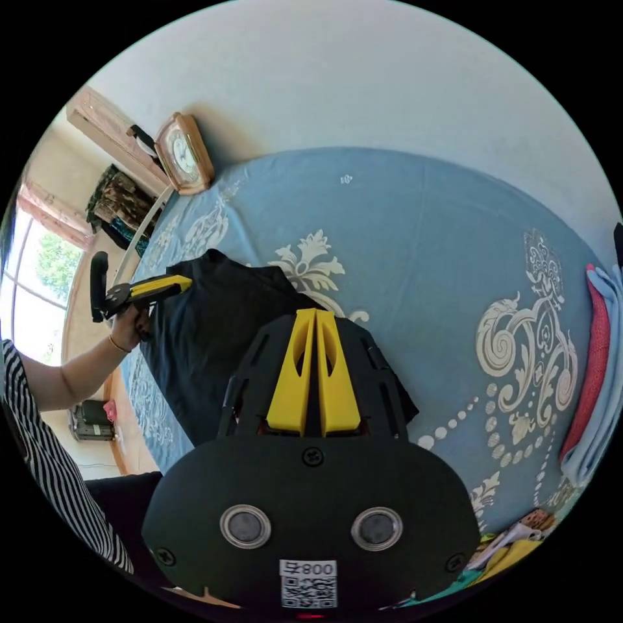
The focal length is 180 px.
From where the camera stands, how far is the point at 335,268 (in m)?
0.288

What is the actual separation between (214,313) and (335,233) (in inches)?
11.52

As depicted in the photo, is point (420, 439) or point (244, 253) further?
point (244, 253)

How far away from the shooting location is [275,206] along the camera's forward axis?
38.4 centimetres

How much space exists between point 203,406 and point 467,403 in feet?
1.490

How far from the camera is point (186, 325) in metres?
0.388

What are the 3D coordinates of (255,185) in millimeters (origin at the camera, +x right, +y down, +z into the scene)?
(-177, -392, 448)

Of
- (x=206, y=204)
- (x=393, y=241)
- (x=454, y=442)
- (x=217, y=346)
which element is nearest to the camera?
(x=454, y=442)

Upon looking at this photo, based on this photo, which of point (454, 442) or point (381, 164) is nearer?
point (454, 442)

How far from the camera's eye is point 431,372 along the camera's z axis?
0.201 metres

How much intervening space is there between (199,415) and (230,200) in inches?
23.63

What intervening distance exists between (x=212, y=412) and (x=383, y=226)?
464 mm

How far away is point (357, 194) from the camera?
30.7 cm

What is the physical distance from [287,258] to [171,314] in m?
0.382

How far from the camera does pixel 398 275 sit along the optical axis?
247 millimetres

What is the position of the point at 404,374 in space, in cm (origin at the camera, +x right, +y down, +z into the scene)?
(11.7, 7.4, 21.4)

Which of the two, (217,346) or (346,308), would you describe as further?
(217,346)

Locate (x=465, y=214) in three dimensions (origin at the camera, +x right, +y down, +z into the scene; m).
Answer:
(0.262, -0.178, 0.220)

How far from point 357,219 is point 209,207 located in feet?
1.856

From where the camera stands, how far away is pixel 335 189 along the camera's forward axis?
331mm

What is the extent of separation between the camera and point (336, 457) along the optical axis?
45 millimetres

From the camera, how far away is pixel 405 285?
24.1cm

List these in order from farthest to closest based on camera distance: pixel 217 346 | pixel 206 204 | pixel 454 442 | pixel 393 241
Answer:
pixel 206 204, pixel 217 346, pixel 393 241, pixel 454 442
